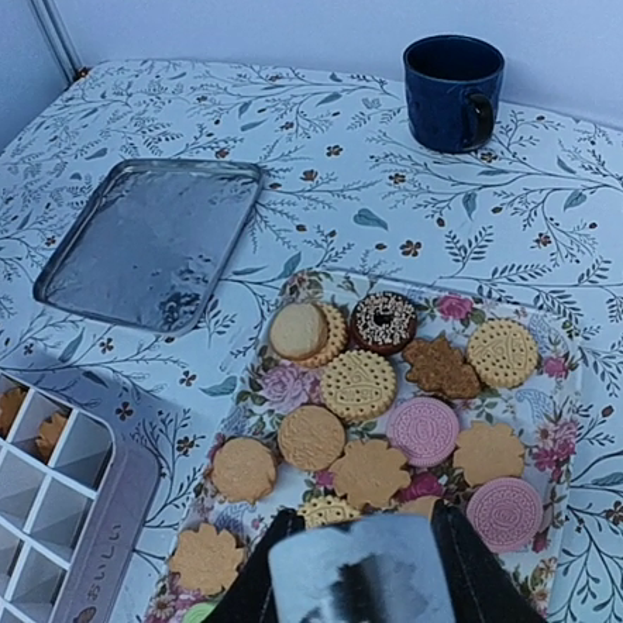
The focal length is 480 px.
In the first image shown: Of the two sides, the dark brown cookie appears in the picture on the right.
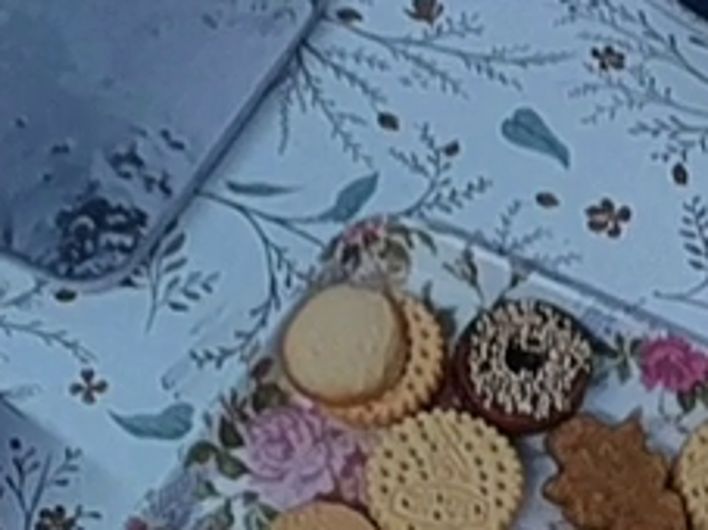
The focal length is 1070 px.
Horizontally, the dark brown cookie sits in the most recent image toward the right.
